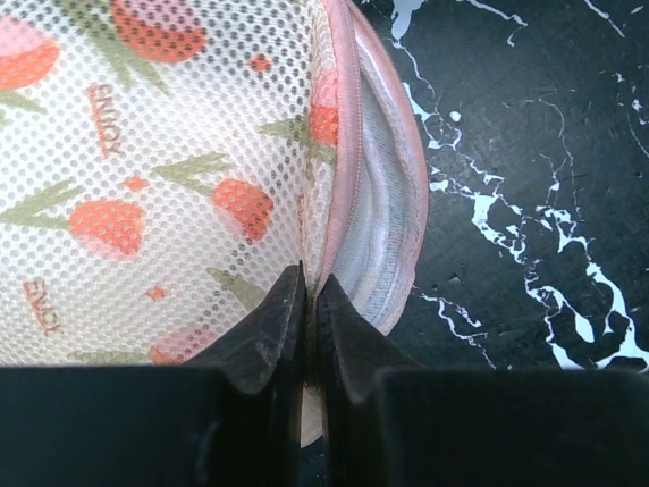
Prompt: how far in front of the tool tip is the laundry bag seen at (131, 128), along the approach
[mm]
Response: About 32 mm.

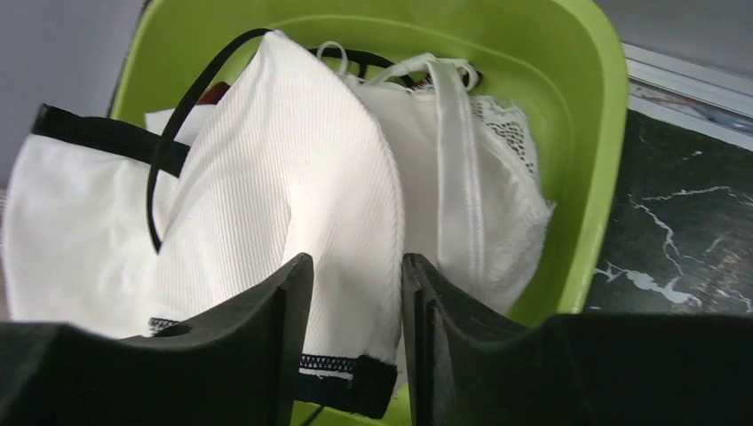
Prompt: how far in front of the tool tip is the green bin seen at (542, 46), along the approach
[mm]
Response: About 108 mm.

